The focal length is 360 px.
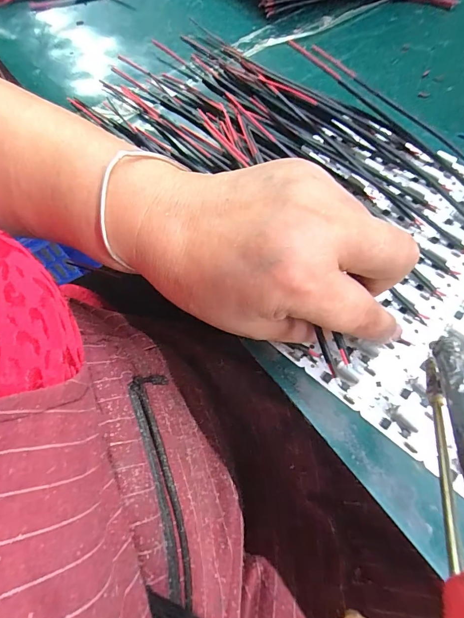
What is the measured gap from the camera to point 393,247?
148 mm

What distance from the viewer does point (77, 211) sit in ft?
0.587

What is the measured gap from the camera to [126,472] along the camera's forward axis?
185mm

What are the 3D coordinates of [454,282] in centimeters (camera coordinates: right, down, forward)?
(13.5, -1.6, 22.0)

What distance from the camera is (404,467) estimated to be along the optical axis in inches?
7.02

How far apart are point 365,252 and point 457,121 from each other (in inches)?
8.80

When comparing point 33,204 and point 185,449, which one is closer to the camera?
point 33,204

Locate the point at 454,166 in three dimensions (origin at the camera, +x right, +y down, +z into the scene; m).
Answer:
(0.161, -0.103, 0.259)

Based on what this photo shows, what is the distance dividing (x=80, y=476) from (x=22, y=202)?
0.144 meters

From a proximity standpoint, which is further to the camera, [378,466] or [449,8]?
[449,8]

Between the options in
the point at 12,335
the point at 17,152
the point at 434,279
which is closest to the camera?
the point at 12,335

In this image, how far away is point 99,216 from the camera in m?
0.175

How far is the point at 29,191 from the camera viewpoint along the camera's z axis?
7.35 inches

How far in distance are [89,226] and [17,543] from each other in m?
0.133

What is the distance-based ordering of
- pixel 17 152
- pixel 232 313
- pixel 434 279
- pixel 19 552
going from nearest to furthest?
pixel 19 552 → pixel 232 313 → pixel 17 152 → pixel 434 279

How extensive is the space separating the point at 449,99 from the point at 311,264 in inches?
10.61

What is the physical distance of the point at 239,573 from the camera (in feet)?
0.791

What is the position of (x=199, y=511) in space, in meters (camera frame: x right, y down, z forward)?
(-0.019, 0.120, 0.220)

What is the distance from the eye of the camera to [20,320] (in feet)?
0.456

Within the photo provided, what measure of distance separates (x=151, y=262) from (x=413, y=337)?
0.496 feet

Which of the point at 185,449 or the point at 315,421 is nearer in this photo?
the point at 315,421

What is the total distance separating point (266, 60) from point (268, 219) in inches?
10.65

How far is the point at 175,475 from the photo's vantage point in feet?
0.701
